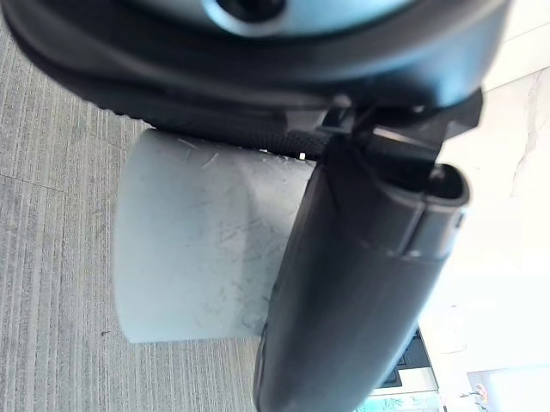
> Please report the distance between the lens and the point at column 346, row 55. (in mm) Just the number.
44
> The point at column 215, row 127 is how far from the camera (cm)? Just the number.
6.7
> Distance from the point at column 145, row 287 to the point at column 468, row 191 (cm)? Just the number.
8.9
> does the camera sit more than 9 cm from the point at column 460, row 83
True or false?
False
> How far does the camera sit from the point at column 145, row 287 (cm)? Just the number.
7.9
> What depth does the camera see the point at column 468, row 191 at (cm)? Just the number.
5.4
